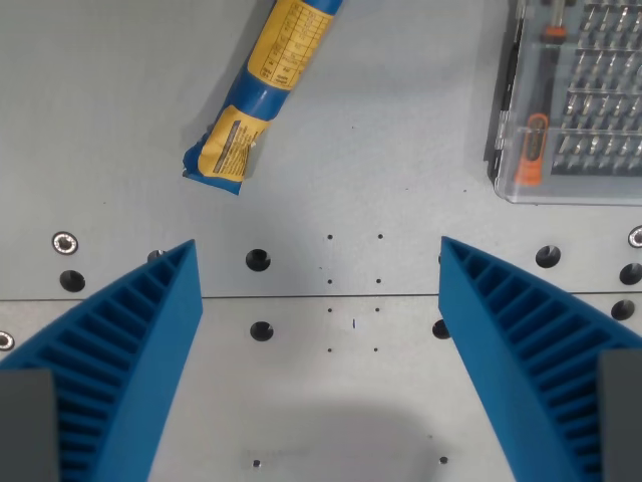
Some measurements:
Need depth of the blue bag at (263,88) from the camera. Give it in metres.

Looks like 0.356 m.

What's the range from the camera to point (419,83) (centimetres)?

It's roughly 39.1 cm from the lens.

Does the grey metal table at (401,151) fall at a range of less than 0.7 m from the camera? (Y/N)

Y

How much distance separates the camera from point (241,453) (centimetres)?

Close to 52.6 cm.

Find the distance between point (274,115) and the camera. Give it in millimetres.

Approximately 372 mm.

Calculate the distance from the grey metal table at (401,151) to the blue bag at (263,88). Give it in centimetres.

Roughly 10.8 cm in a straight line.

